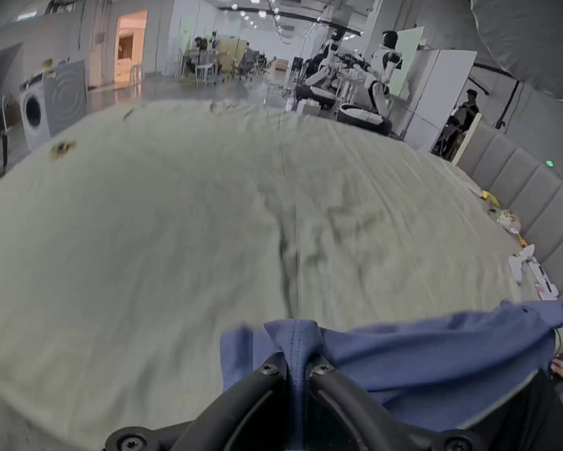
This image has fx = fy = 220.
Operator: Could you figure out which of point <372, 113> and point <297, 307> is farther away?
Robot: point <372, 113>
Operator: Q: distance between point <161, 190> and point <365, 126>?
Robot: 2.852 m
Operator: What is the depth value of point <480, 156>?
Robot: 0.882 m
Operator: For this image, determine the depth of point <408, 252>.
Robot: 0.340 m
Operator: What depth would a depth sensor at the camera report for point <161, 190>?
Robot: 0.335 m
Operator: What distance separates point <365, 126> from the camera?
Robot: 2.592 m
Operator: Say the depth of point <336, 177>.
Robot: 0.483 m
